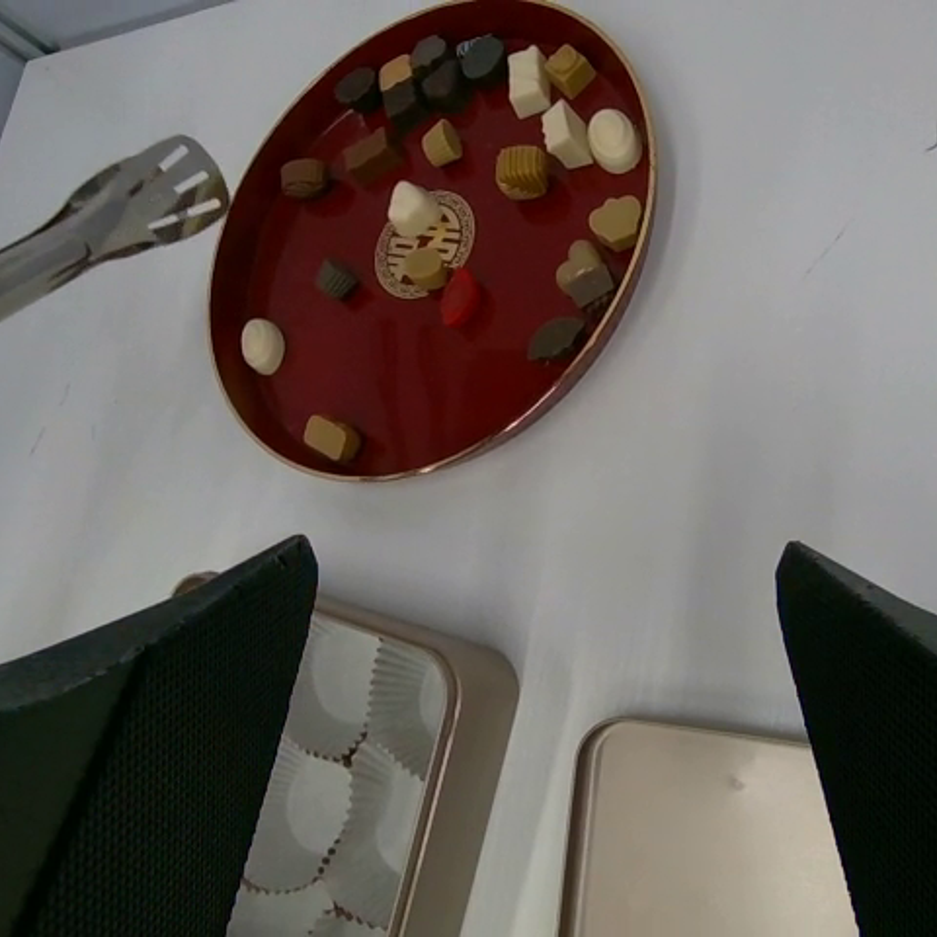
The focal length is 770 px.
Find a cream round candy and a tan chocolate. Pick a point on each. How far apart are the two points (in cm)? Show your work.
Cream round candy: pixel (262, 336), depth ≈ 47.8 cm
Tan chocolate: pixel (522, 174), depth ≈ 41.0 cm
Offset across the image ≈ 18.2 cm
Depth offset = 47.8 − 41.0 = 6.8 cm
Total distance = √(offset across the image² + depth offset²) = √(18.2² + 6.8²) = 19.4 cm
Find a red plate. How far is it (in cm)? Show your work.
Position in the image: (430, 391)
Opposite edges: (259, 442), (610, 41)
Span in the image = √((610 − 259)² + (442 − 41)²) = 533 px
True span ≈ 29.8 cm
Depth = focal length × true span ÷ span in the image = 770 × 29.8 ÷ 533 = 43.1 cm
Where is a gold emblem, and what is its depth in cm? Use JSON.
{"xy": [451, 235], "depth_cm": 44.8}
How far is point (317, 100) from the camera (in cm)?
50.3
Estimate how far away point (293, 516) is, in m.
0.451
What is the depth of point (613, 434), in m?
0.379
